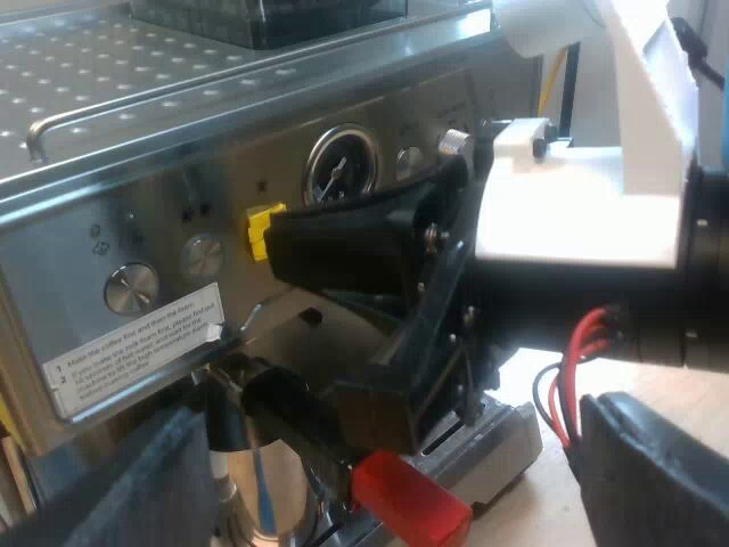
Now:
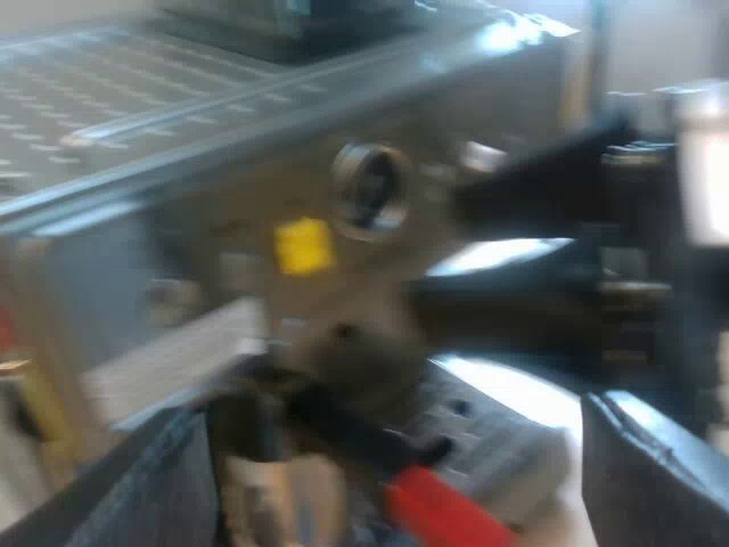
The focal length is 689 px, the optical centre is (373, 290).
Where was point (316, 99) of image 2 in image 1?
[285, 80]
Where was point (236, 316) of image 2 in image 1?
[204, 303]
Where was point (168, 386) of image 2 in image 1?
[132, 376]
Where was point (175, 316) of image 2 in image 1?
[138, 304]
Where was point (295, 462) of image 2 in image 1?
[260, 450]
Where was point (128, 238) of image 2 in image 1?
[88, 224]
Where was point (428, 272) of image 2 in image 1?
hidden
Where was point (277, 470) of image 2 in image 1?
[241, 459]
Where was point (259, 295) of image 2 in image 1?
[228, 282]
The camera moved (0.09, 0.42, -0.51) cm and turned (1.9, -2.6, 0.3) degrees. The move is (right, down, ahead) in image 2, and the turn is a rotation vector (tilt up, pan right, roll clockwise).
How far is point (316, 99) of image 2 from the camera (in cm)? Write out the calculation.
In image 1: (285, 80)
Lens distortion: small
Without the rotation = (285, 80) rotated by (-1.9, 2.6, -0.3) degrees = (316, 106)
Disparity in y = 106 - 99 = 7 px, too small to triangulate
Estimated depth ≈ 28.1 cm
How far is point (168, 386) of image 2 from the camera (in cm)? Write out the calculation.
In image 1: (132, 376)
Lens distortion: small
Without the rotation = (132, 376) rotated by (-1.9, 2.6, -0.3) degrees = (166, 399)
Disparity in y = 399 - 386 = 13 px
Pixels from centre = 399 - 290 = 109 px
Depth = (focal length · move down - pixels from centre · move ahead) / disparity = (689 · 0.42 - 109 · (-0.51)) / 13 = (289.38 - (-55.59)) / 13 = 344.97 / 13 = 26.5 cm
